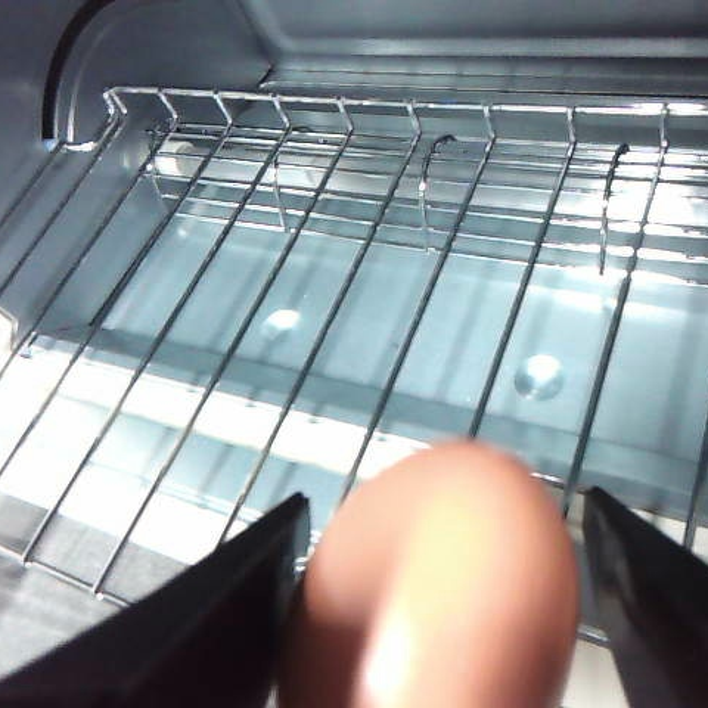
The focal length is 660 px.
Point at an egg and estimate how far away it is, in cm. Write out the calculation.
Pixel: (438, 598)
Edges: (306, 574), (575, 574)
Span in pixels = 575 - 306 = 269 px
Physical span ~ 4.3 cm
Depth = focal length * physical span / span in pixels = 660 * 4.3 / 269 = 10.6 cm
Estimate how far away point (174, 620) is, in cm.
7.9
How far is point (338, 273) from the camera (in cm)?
27.4
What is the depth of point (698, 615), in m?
0.079
